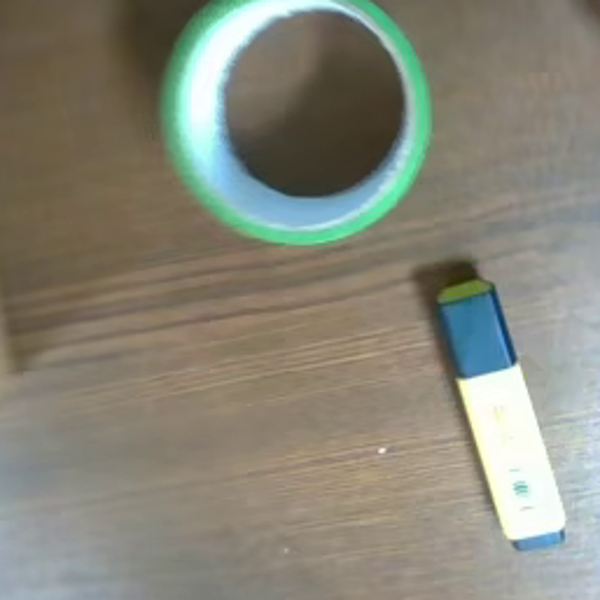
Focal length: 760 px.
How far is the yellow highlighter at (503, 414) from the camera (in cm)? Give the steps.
Physical size: about 2.4 cm
Opposite edges: (472, 424), (530, 407)
Apparent size = sqrt((530 - 472)^2 + (424 - 407)^2) = 60 px
Distance from the camera = focal length * physical size / apparent size = 760 * 2.4 / 60 = 30.4 cm
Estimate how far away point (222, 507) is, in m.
0.34
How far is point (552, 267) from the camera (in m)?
0.30
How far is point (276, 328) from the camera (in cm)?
32.3
